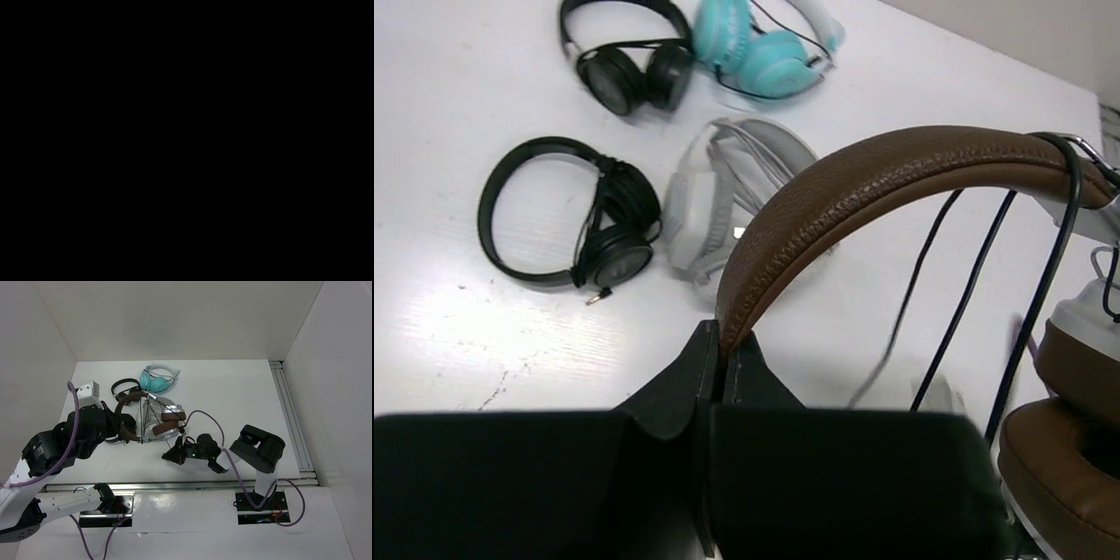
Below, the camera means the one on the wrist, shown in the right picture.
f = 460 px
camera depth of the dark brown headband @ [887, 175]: 4.2 inches
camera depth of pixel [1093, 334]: 6.4 inches
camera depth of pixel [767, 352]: 20.1 inches
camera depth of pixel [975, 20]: 27.2 inches
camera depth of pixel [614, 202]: 17.6 inches
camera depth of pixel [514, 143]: 18.5 inches
